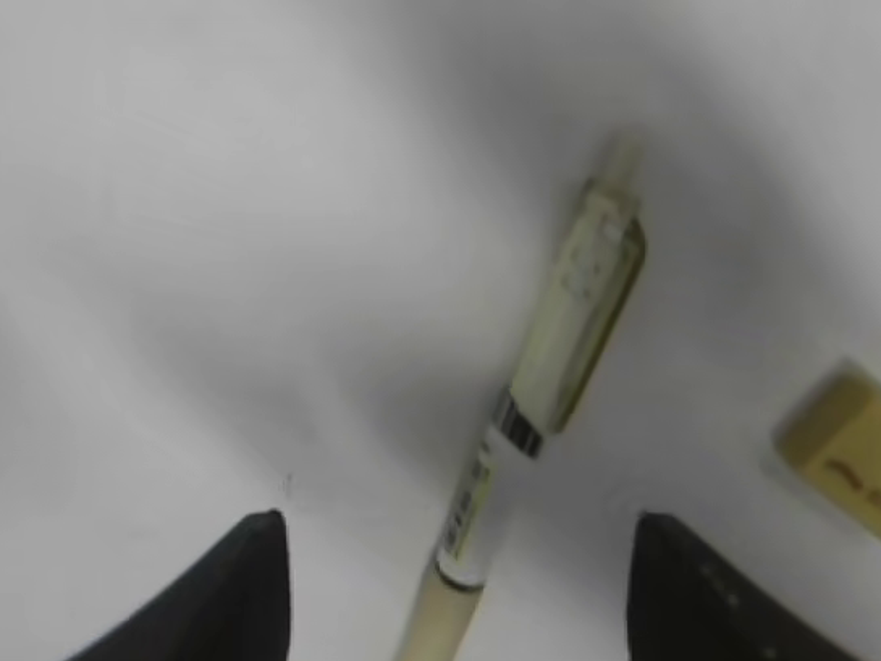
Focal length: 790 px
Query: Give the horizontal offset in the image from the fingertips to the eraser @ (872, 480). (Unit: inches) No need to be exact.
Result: 3 right
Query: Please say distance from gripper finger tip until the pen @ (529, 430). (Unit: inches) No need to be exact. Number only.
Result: 2
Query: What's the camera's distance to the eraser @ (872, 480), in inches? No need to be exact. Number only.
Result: 6
